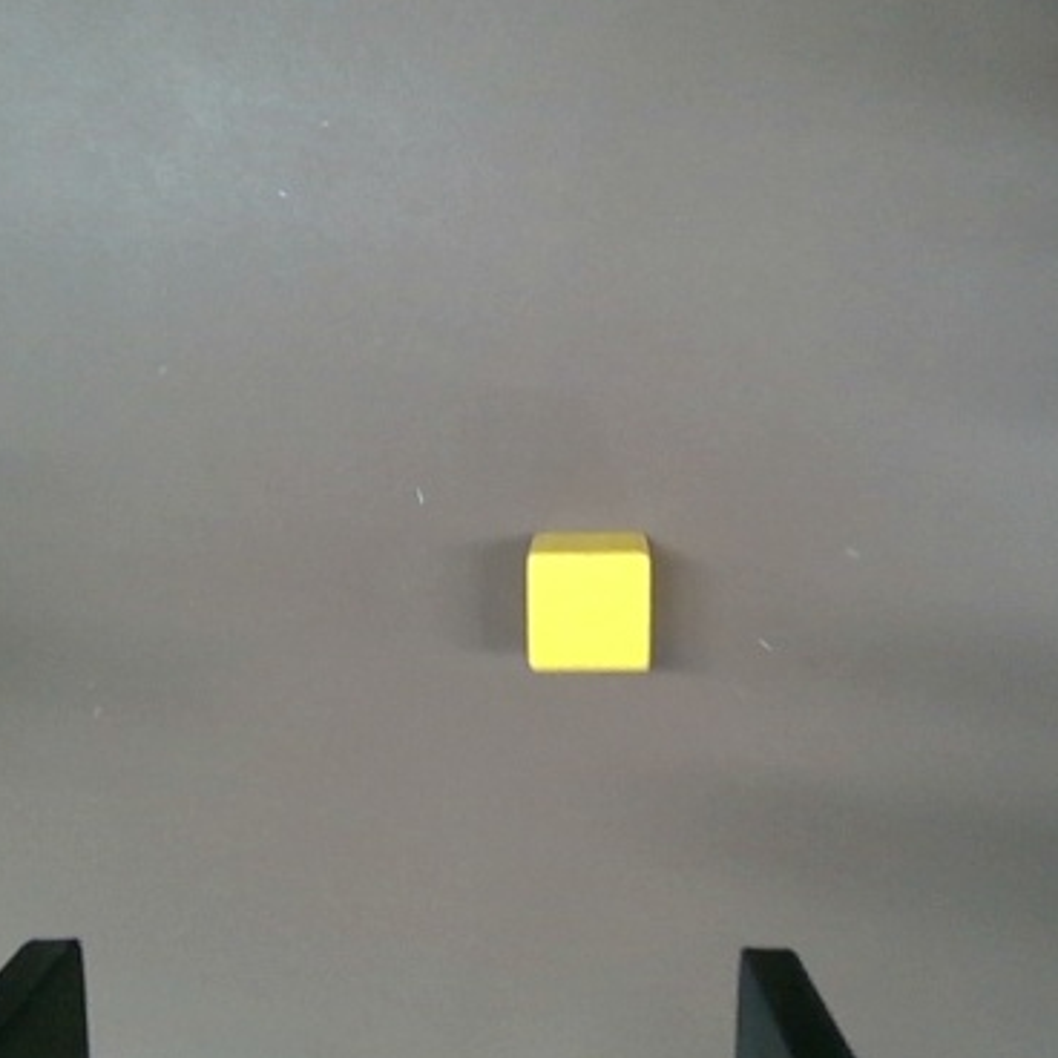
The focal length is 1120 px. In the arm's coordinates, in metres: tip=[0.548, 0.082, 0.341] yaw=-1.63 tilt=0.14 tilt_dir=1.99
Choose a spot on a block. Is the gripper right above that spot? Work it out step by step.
Block: pixel (587, 579)
Spot straight below the gripper: (555, 584)
Error right in the image: about 0.014 m
Error up in the image: about 0.003 m
Image right, in the arm's axes = (cos(yaw), sin(yaw)) = (cos(-1.63), sin(-1.63)) = (-0.059, -0.998)
Image up, in the arm's axes = (-sin(yaw), cos(yaw)) = (0.998, -0.059)
Move = error right * image right + error up * image up = 0.014 * (-0.059, -0.998) + 0.003 * (0.998, -0.059) = (0.002, -0.014) m
New position = tip + move = (0.548, 0.082) + (0.002, -0.014) = (0.550, 0.068) m
Distance to move = sqrt(0.002^2 + (-0.014)^2) = 0.014 m
Lined up (within 0.02 m)? 0.014 < 0.02, so yes
